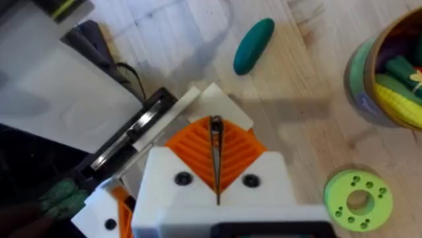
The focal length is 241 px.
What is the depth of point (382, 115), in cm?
28.3
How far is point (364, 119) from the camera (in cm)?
35.5
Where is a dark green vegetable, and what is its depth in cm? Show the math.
Position in the image: (254, 46)
Endpoints: (235, 72), (269, 17)
Size in the image = sqrt((269 - 235)**2 + (72 - 17)**2) = 65 px
True size ~ 9.1 cm
Depth = focal length * true size / size in the image = 241 * 9.1 / 65 = 33.7 cm
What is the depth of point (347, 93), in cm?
35.6
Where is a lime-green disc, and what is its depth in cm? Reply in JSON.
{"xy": [358, 194], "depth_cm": 36.2}
